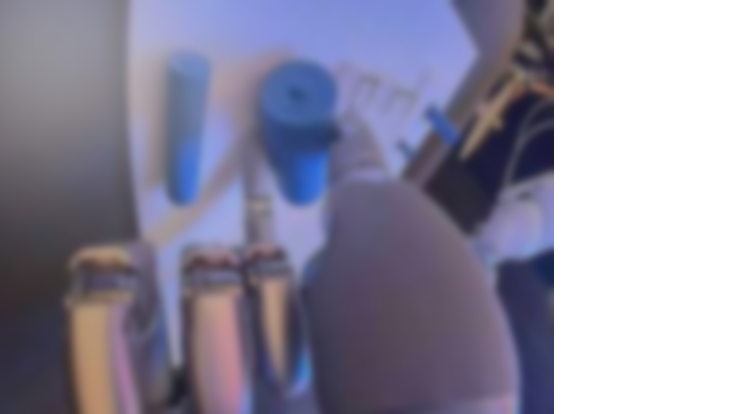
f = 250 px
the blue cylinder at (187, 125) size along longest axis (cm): 4.9
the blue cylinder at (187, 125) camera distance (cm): 7.6
